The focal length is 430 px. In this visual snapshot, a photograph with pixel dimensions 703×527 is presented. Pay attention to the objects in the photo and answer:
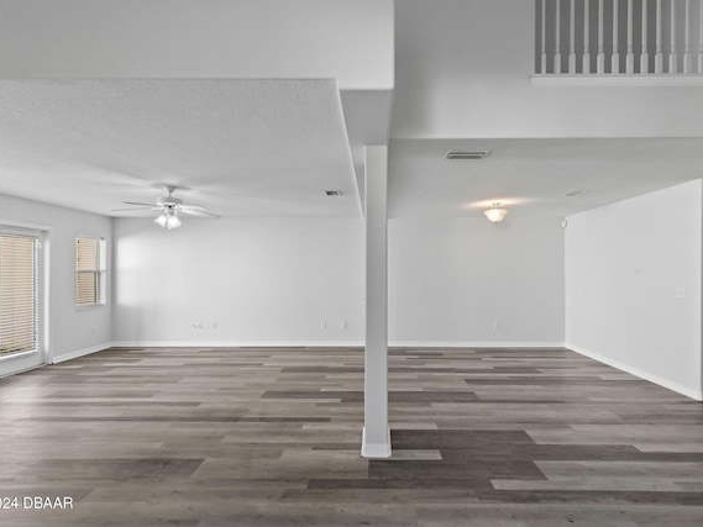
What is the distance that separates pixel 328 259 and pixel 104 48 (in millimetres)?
5950

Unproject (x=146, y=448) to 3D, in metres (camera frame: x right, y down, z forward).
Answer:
(-1.66, 1.50, 3.52)

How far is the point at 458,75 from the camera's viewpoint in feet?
10.6

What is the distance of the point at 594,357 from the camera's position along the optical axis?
22.3ft

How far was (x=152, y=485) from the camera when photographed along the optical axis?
294cm

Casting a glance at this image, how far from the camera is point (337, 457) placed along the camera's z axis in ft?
10.8

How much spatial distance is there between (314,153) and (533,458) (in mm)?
3048

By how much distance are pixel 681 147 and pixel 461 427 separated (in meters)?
3.02

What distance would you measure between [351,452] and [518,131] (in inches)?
111

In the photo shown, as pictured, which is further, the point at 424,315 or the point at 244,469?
the point at 424,315

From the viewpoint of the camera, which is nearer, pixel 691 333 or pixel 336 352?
pixel 691 333

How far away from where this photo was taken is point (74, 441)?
12.1 ft

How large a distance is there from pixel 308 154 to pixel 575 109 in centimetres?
218

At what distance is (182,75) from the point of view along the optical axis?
2313 millimetres

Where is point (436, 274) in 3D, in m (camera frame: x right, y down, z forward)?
(1.62, 0.21, 8.00)

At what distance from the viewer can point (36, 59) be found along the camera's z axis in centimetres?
232

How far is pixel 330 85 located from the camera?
2.36 m

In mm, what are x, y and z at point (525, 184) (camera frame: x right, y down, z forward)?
(2036, -923, 4903)

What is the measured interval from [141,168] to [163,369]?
323cm

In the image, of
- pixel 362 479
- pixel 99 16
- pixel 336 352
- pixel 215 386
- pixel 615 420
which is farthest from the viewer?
pixel 336 352

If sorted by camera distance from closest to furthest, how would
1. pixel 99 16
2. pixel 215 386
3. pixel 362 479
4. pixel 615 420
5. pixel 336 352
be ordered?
pixel 99 16 < pixel 362 479 < pixel 615 420 < pixel 215 386 < pixel 336 352

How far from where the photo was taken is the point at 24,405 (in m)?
4.69

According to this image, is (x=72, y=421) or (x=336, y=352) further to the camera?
(x=336, y=352)
